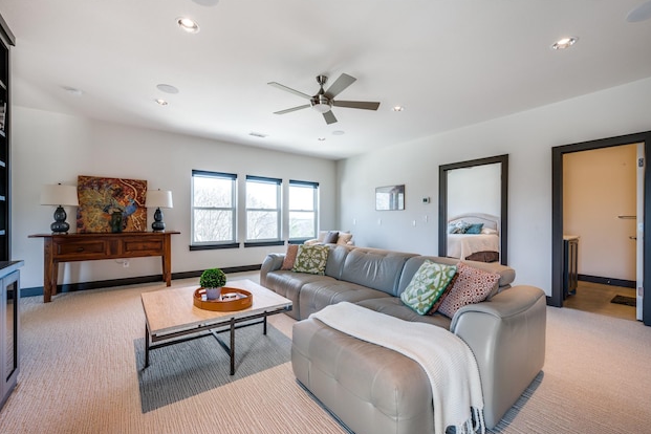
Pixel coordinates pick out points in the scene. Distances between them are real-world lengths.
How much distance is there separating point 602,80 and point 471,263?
8.92 ft

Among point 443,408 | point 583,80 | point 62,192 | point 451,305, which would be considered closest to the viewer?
point 443,408

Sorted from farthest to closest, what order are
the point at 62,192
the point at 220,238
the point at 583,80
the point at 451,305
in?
the point at 220,238 > the point at 62,192 > the point at 583,80 > the point at 451,305

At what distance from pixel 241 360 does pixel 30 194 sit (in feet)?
14.0

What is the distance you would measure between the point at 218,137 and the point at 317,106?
3163mm

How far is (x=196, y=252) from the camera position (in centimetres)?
545

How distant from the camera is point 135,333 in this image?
114 inches

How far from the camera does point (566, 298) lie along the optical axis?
416cm

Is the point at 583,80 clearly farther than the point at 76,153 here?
No

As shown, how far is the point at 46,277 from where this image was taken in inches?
150

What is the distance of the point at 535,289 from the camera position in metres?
2.03

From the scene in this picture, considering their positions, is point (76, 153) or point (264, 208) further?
point (264, 208)

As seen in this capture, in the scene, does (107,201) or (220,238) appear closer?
(107,201)

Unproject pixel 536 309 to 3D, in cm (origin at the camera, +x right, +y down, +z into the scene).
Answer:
(140, 62, 189)

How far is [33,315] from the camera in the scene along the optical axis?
11.1 feet

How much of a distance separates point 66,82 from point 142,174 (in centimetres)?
188

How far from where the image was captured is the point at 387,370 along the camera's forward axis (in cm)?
137

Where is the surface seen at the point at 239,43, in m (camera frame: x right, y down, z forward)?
(-0.74, -1.50, 2.47)

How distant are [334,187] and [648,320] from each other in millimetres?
5823

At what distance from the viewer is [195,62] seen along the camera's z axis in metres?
2.77

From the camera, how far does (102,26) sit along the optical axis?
2.27 m

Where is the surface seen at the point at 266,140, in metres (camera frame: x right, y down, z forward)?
(-1.15, -1.50, 5.63)

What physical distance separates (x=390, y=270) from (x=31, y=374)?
3038mm
